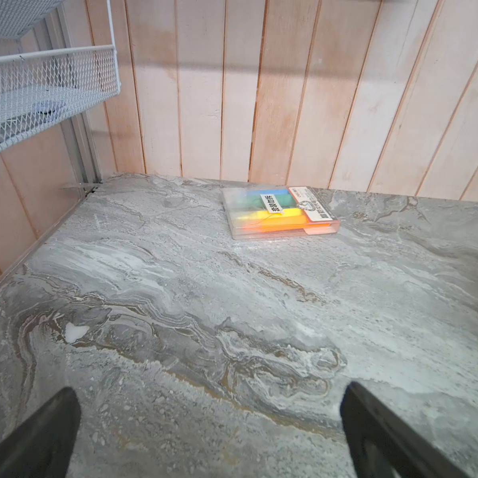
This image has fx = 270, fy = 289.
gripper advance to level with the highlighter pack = 27 cm
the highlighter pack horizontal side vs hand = right
